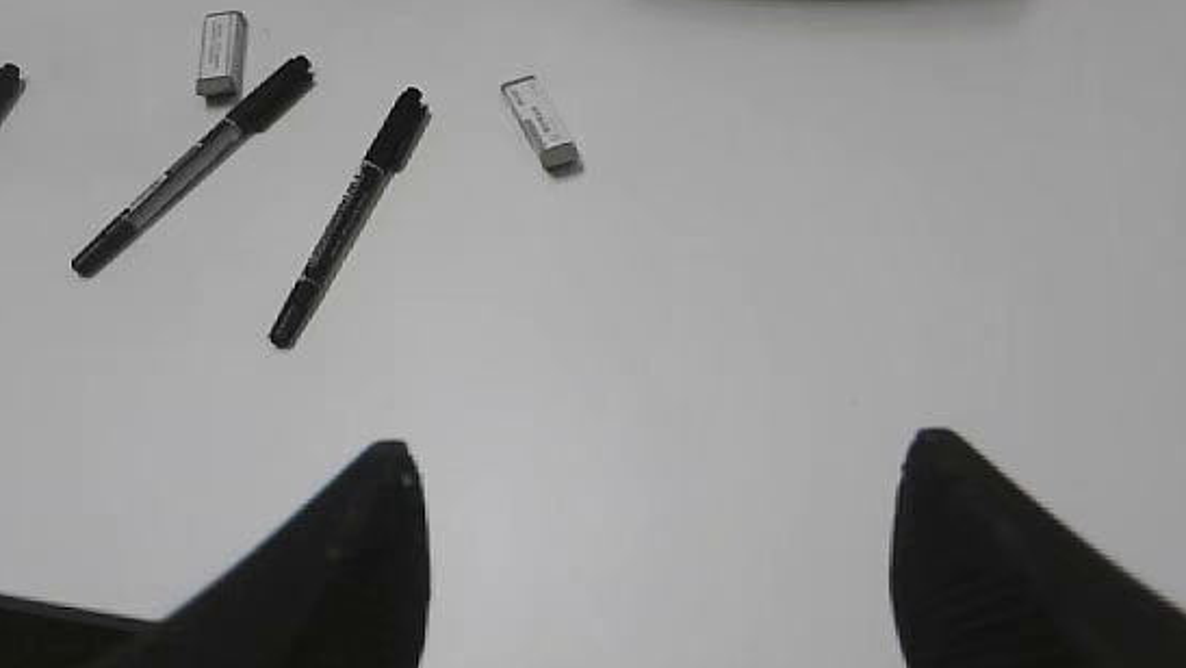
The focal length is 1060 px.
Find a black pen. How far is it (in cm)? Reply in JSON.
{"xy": [261, 111], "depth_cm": 47.2}
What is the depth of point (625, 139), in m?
0.47
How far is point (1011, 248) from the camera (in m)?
0.43
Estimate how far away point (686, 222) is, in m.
0.44
